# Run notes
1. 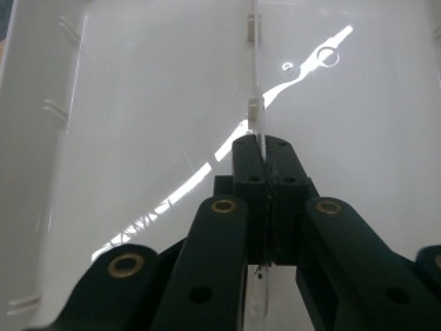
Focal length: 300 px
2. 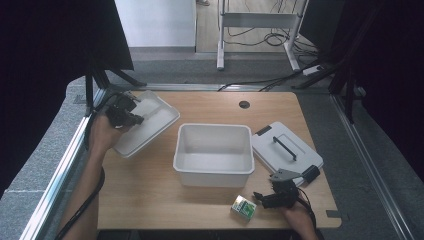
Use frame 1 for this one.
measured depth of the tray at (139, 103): 0.202 metres.
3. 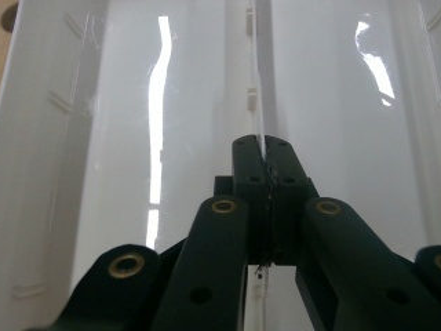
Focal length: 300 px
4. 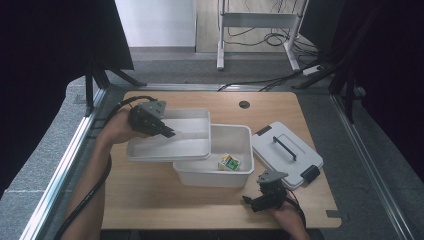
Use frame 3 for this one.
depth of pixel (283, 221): 0.090 metres.
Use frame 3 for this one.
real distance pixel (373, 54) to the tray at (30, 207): 0.247 metres.
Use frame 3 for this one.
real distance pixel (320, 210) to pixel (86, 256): 0.168 metres.
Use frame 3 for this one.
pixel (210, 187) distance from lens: 0.198 metres.
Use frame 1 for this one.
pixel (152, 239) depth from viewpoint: 0.181 metres.
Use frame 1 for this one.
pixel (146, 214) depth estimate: 0.185 metres.
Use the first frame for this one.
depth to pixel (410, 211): 0.162 metres.
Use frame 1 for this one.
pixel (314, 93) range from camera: 0.185 metres.
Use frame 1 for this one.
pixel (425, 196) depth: 0.163 metres.
